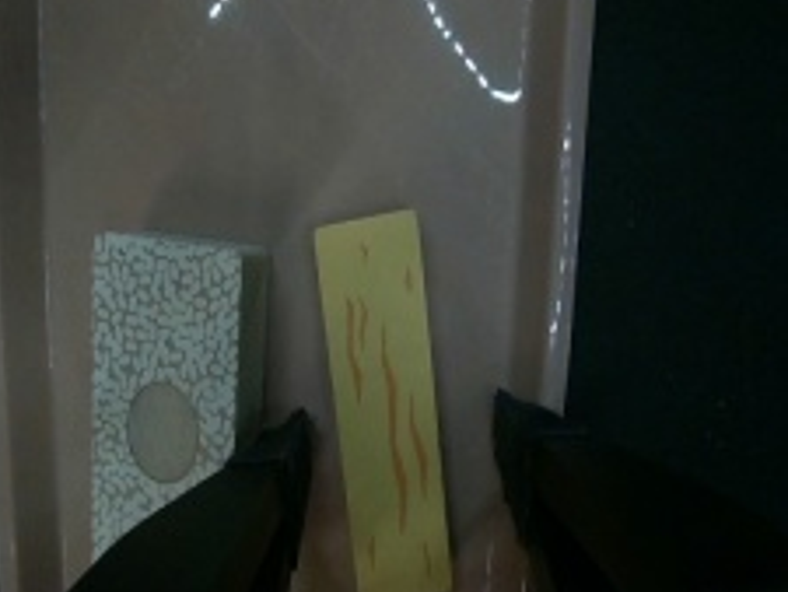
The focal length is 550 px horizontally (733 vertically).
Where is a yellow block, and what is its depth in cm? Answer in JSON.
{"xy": [383, 394], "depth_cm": 13.9}
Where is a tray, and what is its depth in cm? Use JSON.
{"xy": [457, 131], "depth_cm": 14.0}
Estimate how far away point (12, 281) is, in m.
0.145
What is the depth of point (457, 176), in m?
0.141
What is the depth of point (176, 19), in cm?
14.1
